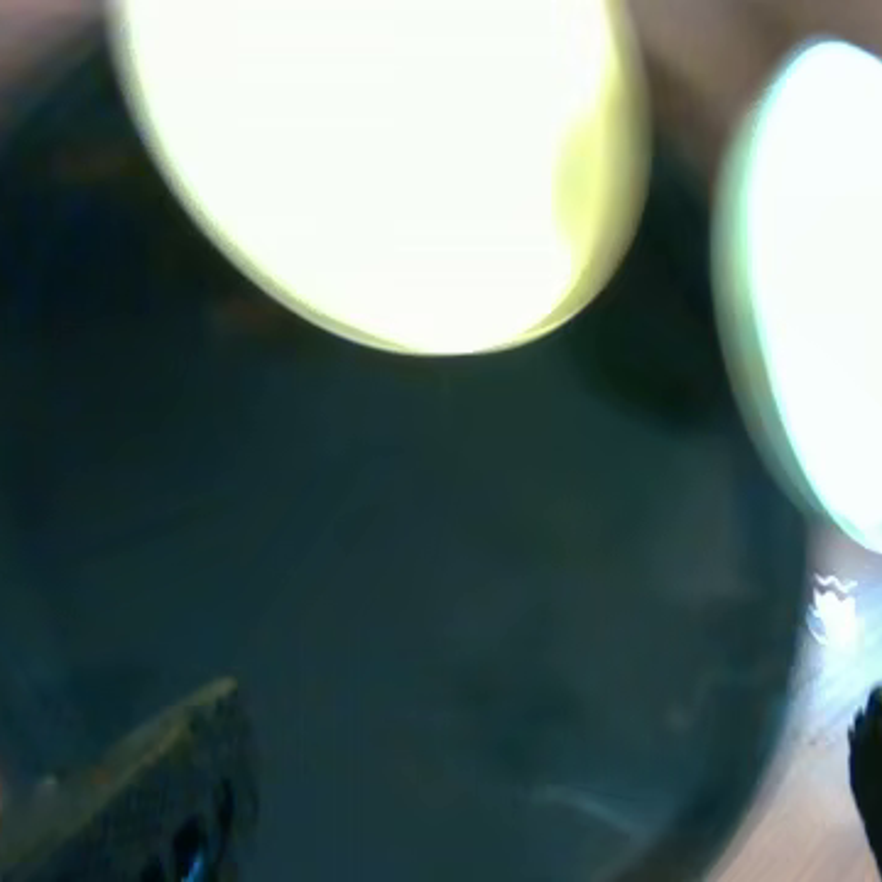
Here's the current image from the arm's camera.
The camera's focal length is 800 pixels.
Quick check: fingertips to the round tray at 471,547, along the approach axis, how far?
172 millimeters
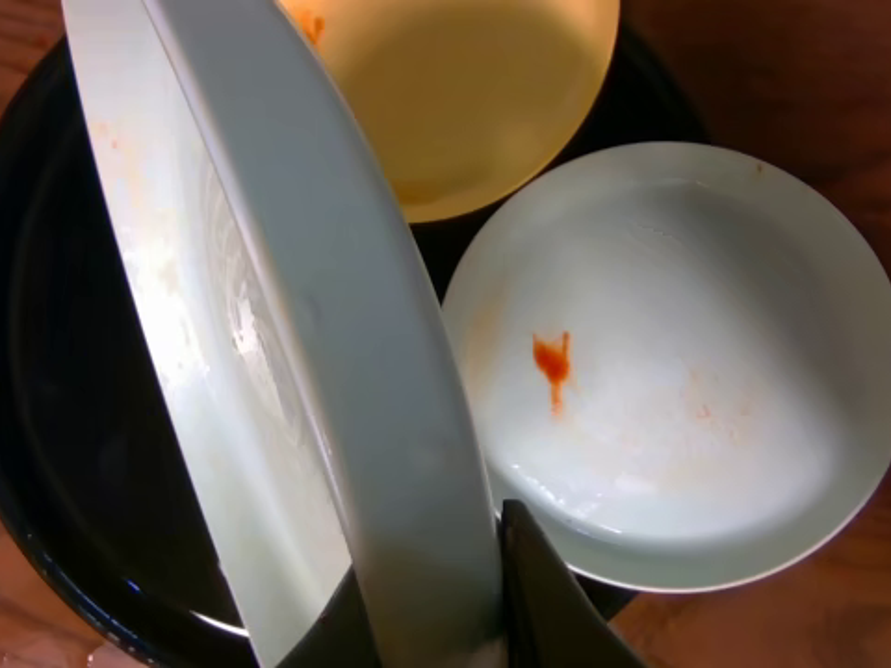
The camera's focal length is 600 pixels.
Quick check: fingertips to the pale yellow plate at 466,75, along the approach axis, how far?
233 millimeters
